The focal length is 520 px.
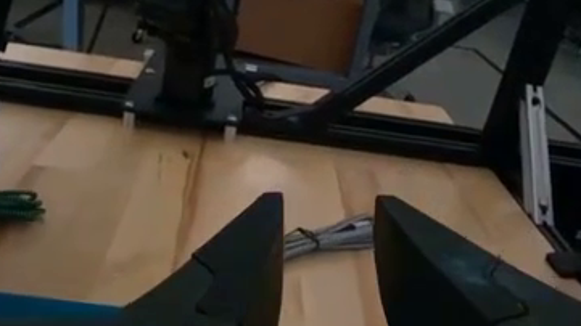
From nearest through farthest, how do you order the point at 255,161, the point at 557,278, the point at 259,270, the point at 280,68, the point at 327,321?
the point at 259,270 < the point at 327,321 < the point at 557,278 < the point at 255,161 < the point at 280,68

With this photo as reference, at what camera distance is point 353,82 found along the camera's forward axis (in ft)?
1.881

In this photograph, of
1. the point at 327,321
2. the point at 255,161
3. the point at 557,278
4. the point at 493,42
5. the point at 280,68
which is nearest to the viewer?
the point at 327,321

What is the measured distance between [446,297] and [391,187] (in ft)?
1.538

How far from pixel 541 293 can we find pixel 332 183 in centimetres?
45.2

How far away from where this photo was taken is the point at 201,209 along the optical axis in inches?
17.42

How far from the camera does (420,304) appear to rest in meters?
0.081

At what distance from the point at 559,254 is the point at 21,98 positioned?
55.5cm

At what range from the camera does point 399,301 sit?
90 millimetres

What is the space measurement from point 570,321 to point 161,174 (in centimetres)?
44.6

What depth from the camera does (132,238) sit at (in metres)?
0.396

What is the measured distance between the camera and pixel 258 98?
60.0 centimetres

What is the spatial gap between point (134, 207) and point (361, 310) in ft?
0.650

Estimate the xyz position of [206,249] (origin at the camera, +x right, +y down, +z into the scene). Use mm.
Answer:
(-13, 13, 79)

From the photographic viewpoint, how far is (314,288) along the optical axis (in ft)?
1.253

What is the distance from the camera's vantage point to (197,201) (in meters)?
0.454

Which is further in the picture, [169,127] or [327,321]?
[169,127]

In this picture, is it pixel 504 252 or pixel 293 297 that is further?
pixel 504 252

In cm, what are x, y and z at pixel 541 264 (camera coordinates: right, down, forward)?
(22.0, 8.8, 46.1)

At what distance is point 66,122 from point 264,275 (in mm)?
515

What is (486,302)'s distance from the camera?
0.064m

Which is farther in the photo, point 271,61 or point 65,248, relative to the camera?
point 271,61

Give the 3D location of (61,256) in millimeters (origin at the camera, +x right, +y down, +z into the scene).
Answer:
(-160, 65, 366)
